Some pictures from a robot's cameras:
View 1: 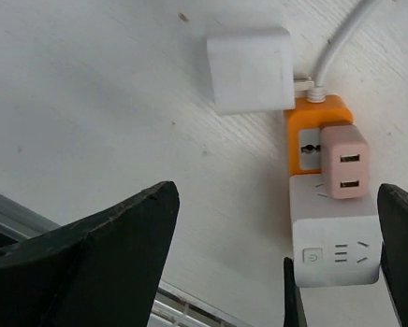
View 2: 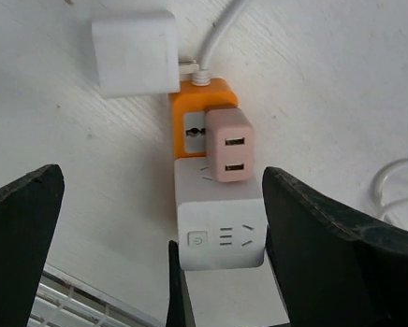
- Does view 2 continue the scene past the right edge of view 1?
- Yes
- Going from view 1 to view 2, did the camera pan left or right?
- Right
